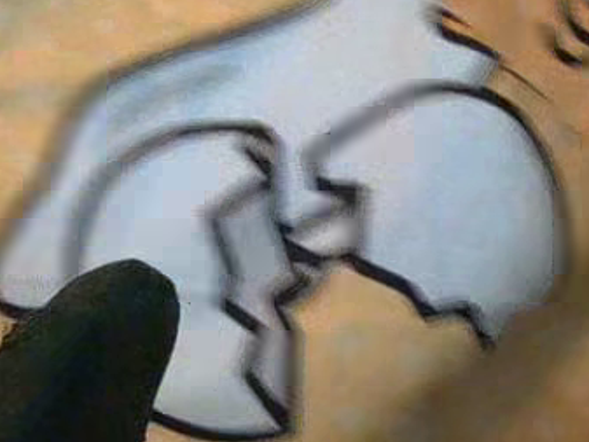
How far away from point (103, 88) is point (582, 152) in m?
0.205

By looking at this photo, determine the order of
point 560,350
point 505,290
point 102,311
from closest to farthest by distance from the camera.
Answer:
1. point 102,311
2. point 505,290
3. point 560,350

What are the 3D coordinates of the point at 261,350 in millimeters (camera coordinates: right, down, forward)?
(-13, 50, 276)

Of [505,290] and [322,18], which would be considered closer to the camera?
[505,290]

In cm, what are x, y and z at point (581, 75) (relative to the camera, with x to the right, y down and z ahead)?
(13.6, -6.8, 33.1)

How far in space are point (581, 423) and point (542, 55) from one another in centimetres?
17.8

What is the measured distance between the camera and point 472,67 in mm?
305

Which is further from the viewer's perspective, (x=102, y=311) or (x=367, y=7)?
(x=367, y=7)

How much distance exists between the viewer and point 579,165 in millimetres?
298

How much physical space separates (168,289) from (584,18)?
1.009 feet

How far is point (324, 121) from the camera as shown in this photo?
0.302m

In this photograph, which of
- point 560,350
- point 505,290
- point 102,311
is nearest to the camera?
point 102,311

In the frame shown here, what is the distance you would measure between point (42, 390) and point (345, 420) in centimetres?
21.9

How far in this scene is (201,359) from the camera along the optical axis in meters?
0.278

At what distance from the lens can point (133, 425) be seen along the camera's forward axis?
8.8cm

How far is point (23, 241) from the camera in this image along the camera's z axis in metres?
0.289

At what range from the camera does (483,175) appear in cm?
28.9

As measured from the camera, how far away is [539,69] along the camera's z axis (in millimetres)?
334

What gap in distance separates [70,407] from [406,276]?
0.219 metres

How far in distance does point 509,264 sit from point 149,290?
213mm

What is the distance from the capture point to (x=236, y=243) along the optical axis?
11.27 inches

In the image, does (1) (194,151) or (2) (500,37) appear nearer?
(1) (194,151)

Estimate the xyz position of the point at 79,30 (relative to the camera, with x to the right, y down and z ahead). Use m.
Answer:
(-0.093, -0.082, 0.317)
